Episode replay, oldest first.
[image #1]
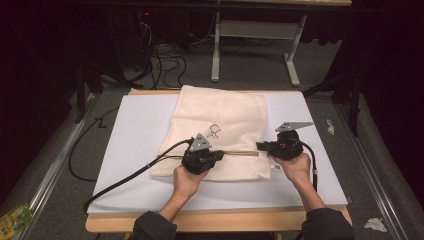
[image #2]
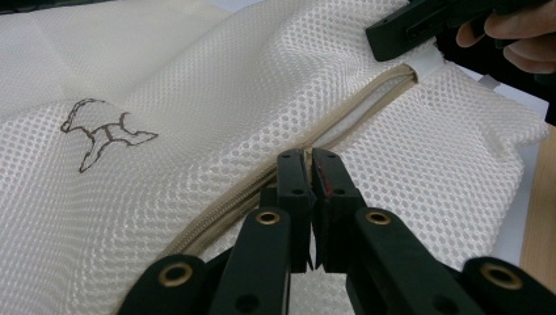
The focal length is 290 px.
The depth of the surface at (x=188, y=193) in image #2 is 10.3 cm.
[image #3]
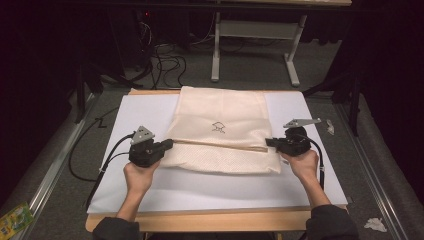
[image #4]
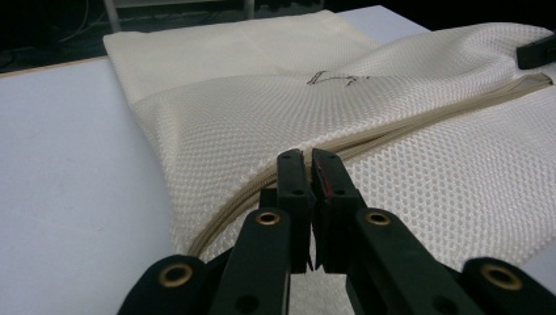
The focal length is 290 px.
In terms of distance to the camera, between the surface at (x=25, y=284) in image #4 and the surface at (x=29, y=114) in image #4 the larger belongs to the surface at (x=29, y=114) in image #4.
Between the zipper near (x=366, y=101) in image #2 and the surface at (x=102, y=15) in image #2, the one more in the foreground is the zipper near (x=366, y=101) in image #2.
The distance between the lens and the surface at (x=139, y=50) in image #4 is 34.8 cm.
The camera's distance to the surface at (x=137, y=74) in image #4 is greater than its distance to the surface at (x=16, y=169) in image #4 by 9.1 cm.
